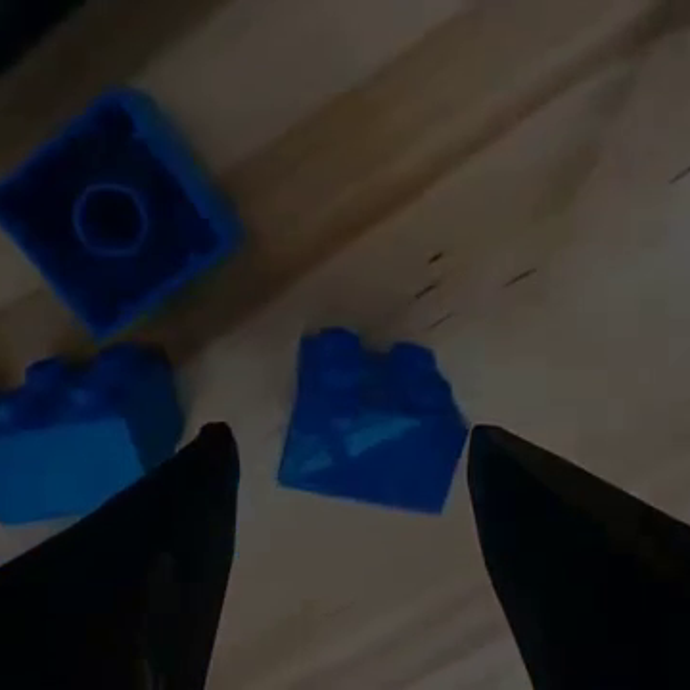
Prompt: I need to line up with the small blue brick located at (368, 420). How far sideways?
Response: right: 1 mm

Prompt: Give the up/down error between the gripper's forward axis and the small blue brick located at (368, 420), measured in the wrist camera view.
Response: up: 6 mm

